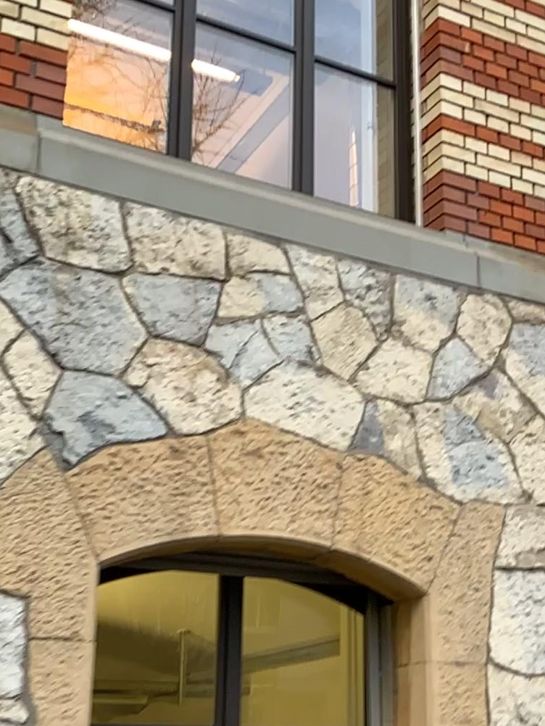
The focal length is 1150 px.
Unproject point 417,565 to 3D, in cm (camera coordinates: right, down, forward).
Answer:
(56, 78, 435)

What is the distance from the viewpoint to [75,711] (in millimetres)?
3639

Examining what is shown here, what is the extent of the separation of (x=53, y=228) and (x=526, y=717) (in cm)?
256

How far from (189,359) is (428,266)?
1207 millimetres

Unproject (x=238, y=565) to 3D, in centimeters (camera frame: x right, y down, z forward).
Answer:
(-13, 75, 422)

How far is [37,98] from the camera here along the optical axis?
441cm

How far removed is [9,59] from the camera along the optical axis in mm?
4400

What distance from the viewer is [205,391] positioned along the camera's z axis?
4.24 m

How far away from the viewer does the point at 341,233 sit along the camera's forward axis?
15.5 ft

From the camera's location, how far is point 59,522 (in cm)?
380

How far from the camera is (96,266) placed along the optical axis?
4150 millimetres

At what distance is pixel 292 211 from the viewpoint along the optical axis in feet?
15.4

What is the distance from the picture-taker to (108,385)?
4060mm

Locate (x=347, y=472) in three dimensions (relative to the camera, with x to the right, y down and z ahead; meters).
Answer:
(0.28, 0.42, 4.36)
